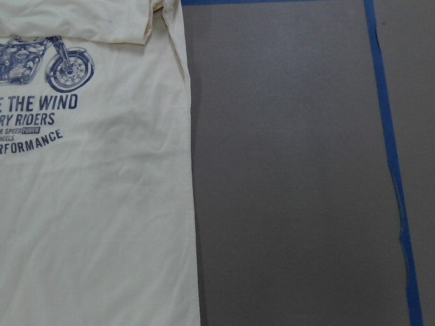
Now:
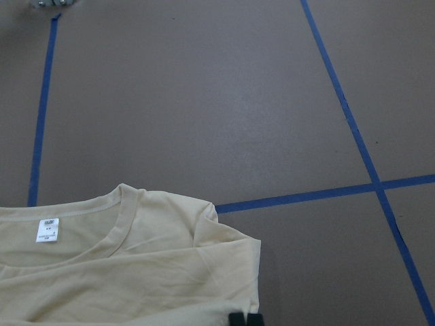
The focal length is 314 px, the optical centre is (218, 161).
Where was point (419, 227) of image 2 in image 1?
[400, 35]
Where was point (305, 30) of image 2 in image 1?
out of view
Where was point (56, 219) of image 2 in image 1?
out of view
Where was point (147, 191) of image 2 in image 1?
out of view
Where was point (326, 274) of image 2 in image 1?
[289, 64]
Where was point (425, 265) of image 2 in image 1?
[395, 68]
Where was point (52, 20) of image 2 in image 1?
out of view
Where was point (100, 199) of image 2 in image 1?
out of view
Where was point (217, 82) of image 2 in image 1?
out of view
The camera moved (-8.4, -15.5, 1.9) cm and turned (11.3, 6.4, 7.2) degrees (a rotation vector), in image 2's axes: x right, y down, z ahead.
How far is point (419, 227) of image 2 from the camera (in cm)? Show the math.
Match in image 1: (400, 35)
Lens distortion: small
Corrected for the turn = (400, 35) rotated by (-11.3, -6.4, -7.2) degrees = (335, 90)
Disparity in y = 90 - 227 = -137 px
Pixels from centre = 90 - 161 = -71 px
Depth = (focal length × move down - pixels from centre × move ahead) / disparity = (314 × (-15.5) - (-71) × 1.9) / (-137) = (-4867 - (-134.9)) / (-137) = -4732.1 / (-137) = 34.5 cm
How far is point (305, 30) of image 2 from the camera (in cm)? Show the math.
Match in image 1: out of view, so can't triangulate
Depth by eye ≈ 48.4 cm
